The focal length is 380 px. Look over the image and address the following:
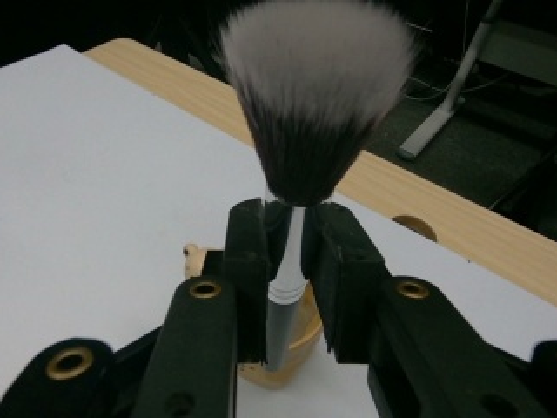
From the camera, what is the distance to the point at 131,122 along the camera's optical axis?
0.430 metres

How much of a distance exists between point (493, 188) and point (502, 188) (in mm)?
29

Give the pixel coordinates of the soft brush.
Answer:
[314, 96]

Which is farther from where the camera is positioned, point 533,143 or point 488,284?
point 533,143

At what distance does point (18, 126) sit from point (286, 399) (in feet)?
1.341

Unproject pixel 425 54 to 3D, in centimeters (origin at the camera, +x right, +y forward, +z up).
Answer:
(70.1, 184.5, 73.7)

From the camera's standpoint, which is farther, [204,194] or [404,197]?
[404,197]

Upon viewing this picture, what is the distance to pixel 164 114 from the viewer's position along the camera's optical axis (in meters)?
0.445

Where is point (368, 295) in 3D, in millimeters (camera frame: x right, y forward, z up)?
(18, 76, -17)

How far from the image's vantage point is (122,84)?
0.480 meters

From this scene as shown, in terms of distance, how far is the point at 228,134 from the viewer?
458 mm

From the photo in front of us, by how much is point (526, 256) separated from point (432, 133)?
1192mm

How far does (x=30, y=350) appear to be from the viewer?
25.6cm

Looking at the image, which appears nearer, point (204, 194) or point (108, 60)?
point (204, 194)

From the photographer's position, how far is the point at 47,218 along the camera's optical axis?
333 millimetres

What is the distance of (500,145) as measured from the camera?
4.849ft

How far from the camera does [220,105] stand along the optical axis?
496mm

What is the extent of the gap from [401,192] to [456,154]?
1.164 metres
